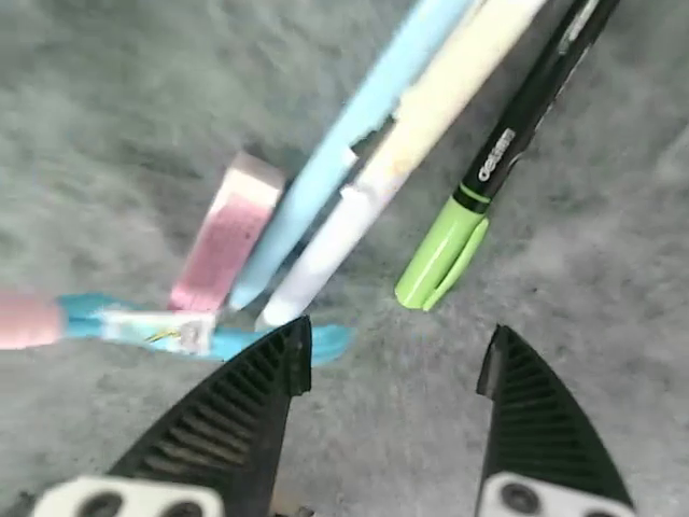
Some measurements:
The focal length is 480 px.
Next: overall length of the pink eraser at pixel (252, 187). (Unit: centimeters) Number only.
5.3
How far does the green cap at pixel (444, 255) lie from the point of view of this shot in centimeters? Number only.
15.3
In the real world, how wide is the pink eraser at pixel (252, 187) in centimeters? Number only.
1.6
Quick check: width of the green cap at pixel (444, 255) in centimeters? Number only.
1.5
